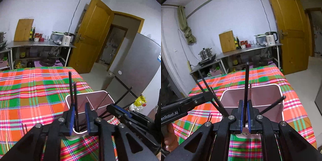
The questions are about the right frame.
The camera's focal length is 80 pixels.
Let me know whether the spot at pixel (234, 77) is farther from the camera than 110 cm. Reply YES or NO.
NO.

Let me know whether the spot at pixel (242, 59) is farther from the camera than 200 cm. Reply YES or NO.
NO.

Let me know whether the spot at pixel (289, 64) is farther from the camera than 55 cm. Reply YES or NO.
YES.

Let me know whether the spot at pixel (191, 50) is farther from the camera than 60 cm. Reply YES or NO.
YES.

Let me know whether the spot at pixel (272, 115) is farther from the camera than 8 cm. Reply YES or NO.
YES.

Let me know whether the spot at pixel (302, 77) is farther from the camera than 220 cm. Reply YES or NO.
NO.

